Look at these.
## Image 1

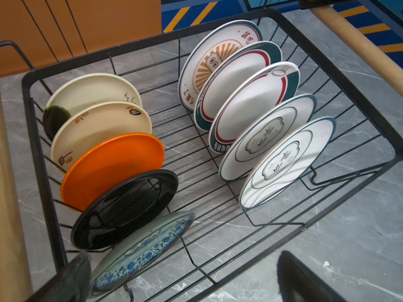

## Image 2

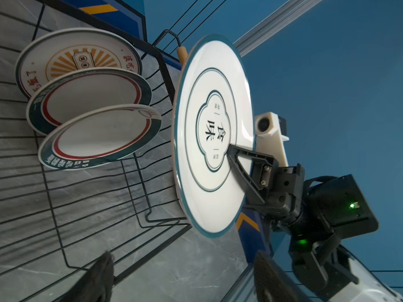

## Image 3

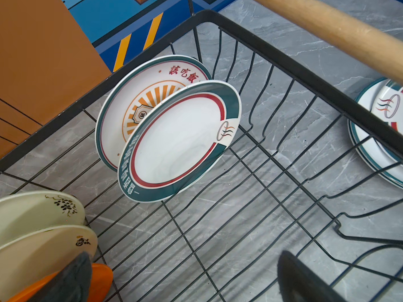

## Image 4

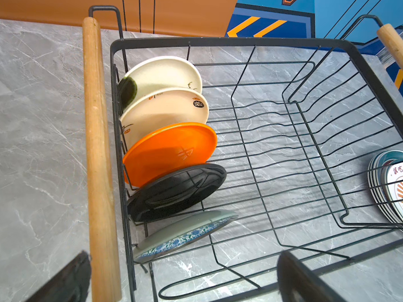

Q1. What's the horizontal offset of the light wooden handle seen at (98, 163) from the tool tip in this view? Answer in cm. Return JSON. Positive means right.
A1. {"right_cm": -6.6}

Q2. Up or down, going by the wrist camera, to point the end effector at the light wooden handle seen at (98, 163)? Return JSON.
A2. {"answer": "up"}

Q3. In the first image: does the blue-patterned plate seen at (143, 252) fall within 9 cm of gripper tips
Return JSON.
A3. {"answer": false}

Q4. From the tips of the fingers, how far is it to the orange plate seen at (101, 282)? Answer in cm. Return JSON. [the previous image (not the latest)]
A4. {"answer_cm": 21.9}

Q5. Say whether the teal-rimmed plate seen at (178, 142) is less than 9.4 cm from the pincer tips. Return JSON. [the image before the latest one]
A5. {"answer": false}

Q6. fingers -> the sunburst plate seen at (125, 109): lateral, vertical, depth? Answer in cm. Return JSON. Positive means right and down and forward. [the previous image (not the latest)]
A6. {"right_cm": -6.7, "down_cm": -2.9, "forward_cm": 16.5}

